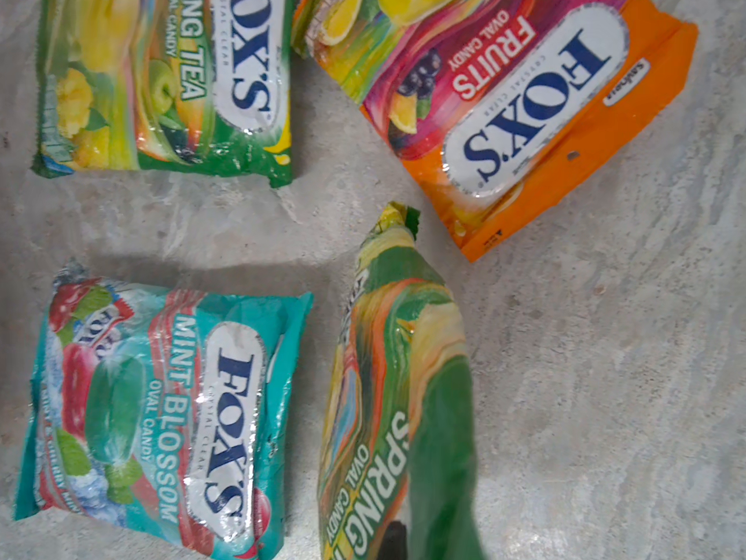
Q: When listing objects in order starting from the image's right edge, does the green-yellow snack pouch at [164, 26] come after or before the gripper?
A: After
Q: After mirroring the image left-to-right, on which side of the gripper, left or right, would the green-yellow snack pouch sit?
A: Right
